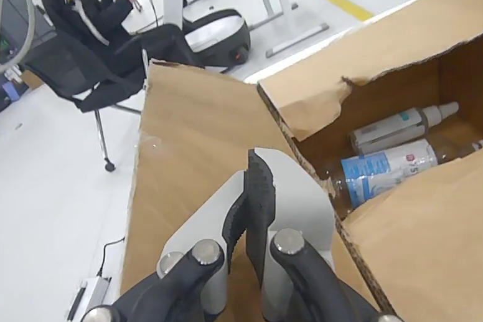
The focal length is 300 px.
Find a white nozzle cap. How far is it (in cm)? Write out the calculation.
Location: (437, 114)
Endpoints: (427, 118), (458, 105)
Apparent span = √((458 − 427)² + (118 − 105)²) = 34 px
True span ≈ 4.2 cm
Distance = focal length × true span ÷ apparent span = 300 × 4.2 ÷ 34 = 37.1 cm
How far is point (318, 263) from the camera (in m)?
0.080
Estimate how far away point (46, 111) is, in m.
3.264
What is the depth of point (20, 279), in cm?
156.4
